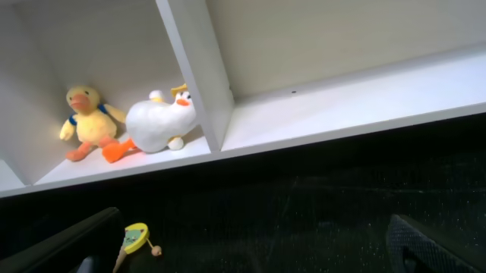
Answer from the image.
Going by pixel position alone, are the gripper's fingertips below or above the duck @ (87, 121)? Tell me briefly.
The gripper's fingertips appear below the duck @ (87, 121) in the picture.

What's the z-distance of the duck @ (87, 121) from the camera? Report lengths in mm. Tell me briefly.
Somewhere near 431 mm.

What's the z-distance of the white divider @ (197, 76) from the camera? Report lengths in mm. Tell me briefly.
Somewhere near 290 mm.

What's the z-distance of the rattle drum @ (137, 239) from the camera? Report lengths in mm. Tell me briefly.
Somewhere near 332 mm.

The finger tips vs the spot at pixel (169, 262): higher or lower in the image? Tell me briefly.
The finger tips are higher in the image.

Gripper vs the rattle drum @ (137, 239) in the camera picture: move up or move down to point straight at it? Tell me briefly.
That's a move down.

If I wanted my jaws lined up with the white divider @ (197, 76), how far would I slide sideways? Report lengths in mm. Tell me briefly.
It comes to 56 mm left.

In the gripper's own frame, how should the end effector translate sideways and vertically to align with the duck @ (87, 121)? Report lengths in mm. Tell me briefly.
The gripper should go 275 mm left and 104 mm down.

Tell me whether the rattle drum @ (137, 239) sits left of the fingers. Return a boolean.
True

